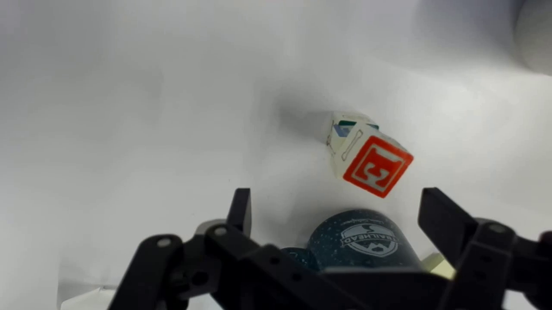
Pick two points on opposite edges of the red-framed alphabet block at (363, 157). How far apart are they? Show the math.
Physical size ≈ 4.0 cm
Edge pixels: (341, 142), (398, 180)
Apparent size = √((398 − 341)² + (180 − 142)²) = 69 px
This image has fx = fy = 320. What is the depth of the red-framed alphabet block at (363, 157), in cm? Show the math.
Distance = focal length × physical size ÷ apparent size = 320 × 4.0 ÷ 69 = 18.6 cm
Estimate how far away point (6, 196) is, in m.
0.283
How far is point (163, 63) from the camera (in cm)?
24.1
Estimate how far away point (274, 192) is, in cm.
28.5
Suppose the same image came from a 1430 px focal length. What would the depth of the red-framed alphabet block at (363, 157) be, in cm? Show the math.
Distance = focal length × physical size ÷ apparent size = 1430 × 4.0 ÷ 69 = 82.9 cm
